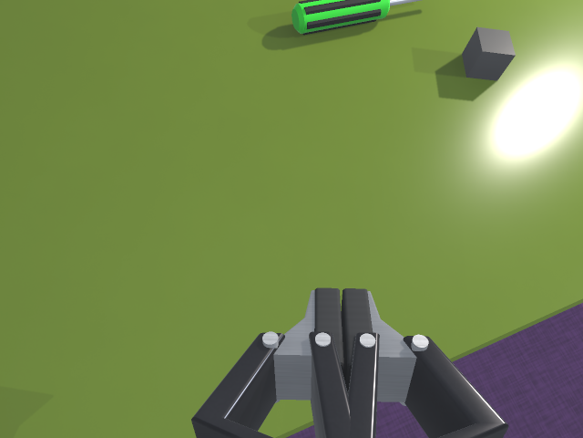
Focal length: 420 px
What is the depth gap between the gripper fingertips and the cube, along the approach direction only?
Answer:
~21.4 cm
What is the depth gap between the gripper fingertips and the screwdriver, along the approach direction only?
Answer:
~23.9 cm
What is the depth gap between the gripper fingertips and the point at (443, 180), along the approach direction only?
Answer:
~13.9 cm
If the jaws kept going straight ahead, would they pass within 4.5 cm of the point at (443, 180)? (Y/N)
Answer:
N
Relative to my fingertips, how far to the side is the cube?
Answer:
11.3 cm right
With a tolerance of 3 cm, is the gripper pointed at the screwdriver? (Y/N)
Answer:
N
